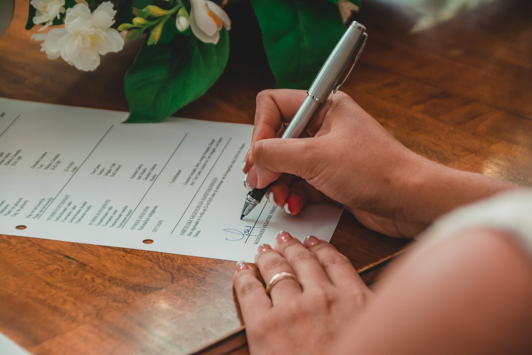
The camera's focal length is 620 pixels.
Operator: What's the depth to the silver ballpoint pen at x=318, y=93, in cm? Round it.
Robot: Approximately 39 cm
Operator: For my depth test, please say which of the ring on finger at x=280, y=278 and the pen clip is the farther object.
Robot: The pen clip
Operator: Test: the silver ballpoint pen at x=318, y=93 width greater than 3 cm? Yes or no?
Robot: No
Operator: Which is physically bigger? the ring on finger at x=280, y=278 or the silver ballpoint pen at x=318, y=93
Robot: The silver ballpoint pen
